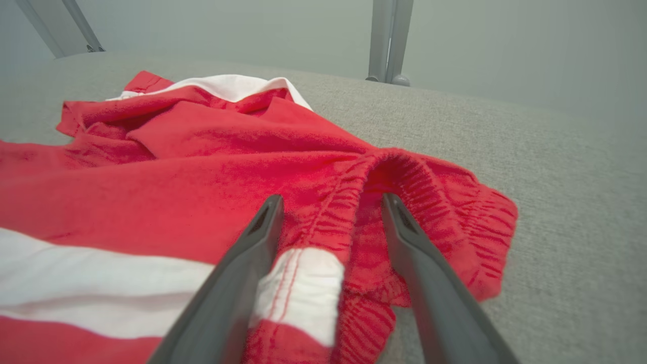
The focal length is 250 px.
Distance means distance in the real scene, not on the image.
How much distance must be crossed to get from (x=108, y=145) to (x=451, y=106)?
0.259m

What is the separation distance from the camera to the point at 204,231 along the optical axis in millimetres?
114

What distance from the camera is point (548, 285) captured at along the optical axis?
10.4cm

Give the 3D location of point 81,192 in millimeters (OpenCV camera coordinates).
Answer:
(-125, 6, 125)

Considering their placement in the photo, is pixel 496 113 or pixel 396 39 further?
pixel 396 39

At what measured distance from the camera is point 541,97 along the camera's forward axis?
1.399 ft

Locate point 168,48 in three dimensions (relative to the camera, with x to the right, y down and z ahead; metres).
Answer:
(-0.438, -0.380, 0.696)

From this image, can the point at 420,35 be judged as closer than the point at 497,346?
No

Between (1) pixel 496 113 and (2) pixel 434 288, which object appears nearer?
(2) pixel 434 288

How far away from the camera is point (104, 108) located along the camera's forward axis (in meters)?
0.162

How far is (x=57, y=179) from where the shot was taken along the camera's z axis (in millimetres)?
127

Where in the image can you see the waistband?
[420, 176]

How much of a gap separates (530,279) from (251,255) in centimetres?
11.9

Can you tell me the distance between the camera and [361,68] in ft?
1.762

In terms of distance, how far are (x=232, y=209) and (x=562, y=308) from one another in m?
0.151

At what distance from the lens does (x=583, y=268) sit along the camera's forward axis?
0.356 feet

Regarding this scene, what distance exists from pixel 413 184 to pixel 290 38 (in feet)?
1.797

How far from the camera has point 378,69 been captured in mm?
529
